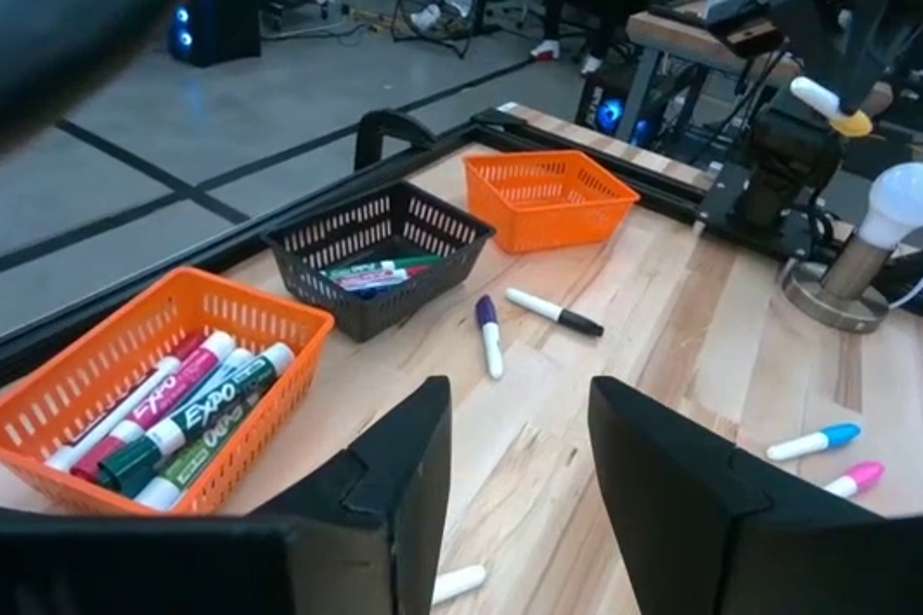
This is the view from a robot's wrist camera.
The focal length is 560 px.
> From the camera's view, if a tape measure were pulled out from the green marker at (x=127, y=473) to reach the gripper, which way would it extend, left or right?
right
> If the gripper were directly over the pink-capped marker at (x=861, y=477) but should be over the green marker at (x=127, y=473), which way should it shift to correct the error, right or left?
left
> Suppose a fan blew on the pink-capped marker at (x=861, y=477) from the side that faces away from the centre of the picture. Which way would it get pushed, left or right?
left
